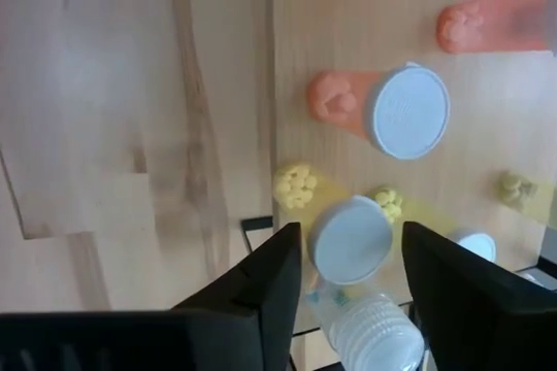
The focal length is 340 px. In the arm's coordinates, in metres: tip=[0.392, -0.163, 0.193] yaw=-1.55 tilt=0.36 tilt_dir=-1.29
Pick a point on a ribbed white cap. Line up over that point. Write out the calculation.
Ribbed white cap: pixel (352, 241)
Where the gripper would land: (360, 242)
Error right in the picture: about -0.005 m
Error up in the picture: about 0.004 m
Picture right, in the arm's axes = (cos(yaw), sin(yaw)) = (cos(-1.55), sin(-1.55)) = (0.021, -1.000)
Picture up, in the arm's axes = (-sin(yaw), cos(yaw)) = (1.000, 0.021)
Move = error right * picture right + error up * picture up = -0.005 * (0.021, -1.000) + 0.004 * (1.000, 0.021) = (0.004, 0.005) m
New position = tip + move = (0.392, -0.163) + (0.004, 0.005) = (0.396, -0.158) m
Length of the move = sqrt(0.004^2 + 0.005^2) = 0.006 m
Lined up to begin with (within 0.02 m)? 0.006 < 0.02, so yes
